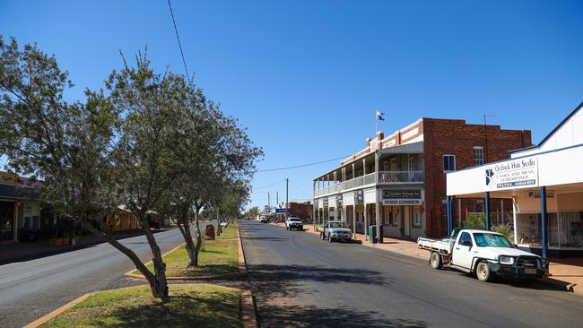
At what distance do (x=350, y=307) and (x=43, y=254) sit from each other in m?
20.6

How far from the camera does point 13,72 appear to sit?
24.2 feet

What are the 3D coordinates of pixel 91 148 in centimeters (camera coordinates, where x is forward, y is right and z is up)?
(790, -330, 26)

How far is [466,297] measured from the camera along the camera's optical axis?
11547 mm

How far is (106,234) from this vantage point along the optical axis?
873cm

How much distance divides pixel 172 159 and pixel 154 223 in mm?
58487

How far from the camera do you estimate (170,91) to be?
30.2 ft

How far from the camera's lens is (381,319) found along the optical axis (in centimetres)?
881

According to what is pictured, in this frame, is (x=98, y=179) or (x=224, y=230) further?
(x=224, y=230)

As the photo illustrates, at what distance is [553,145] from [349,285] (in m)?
14.8

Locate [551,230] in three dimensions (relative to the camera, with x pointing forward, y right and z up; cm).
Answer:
(2167, 1173, -302)

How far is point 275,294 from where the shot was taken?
1180 cm

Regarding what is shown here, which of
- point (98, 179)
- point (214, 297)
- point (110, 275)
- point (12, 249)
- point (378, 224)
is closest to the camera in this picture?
point (98, 179)

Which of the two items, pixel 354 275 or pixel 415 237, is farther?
pixel 415 237

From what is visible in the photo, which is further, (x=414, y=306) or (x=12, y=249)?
(x=12, y=249)

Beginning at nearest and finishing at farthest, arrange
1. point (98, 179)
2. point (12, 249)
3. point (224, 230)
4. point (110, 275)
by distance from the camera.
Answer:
1. point (98, 179)
2. point (110, 275)
3. point (12, 249)
4. point (224, 230)

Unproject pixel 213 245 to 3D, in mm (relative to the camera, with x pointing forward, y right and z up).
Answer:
(27656, -4526, -4681)

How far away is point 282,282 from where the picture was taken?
542 inches

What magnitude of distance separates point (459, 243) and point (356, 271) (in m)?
3.66

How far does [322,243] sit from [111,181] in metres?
26.6

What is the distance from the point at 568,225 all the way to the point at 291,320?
660 inches

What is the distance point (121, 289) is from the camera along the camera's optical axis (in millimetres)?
11227

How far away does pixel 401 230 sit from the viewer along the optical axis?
40500 mm
